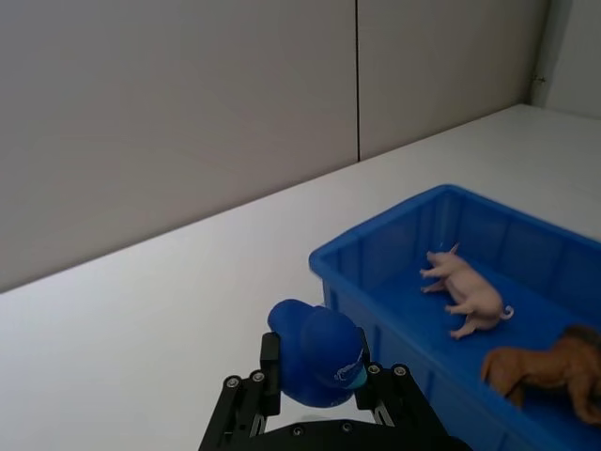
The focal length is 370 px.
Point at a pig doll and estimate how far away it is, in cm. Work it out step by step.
Location: (465, 292)
Opposite edges: (436, 252), (485, 330)
Span in the image = sqrt((485 - 436)^2 + (330 - 252)^2) = 92 px
Actual span: about 8.0 cm
Distance = focal length * actual span / span in the image = 370 * 8.0 / 92 = 32.2 cm
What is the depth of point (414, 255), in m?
0.367
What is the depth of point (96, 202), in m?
0.411
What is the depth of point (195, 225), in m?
0.457
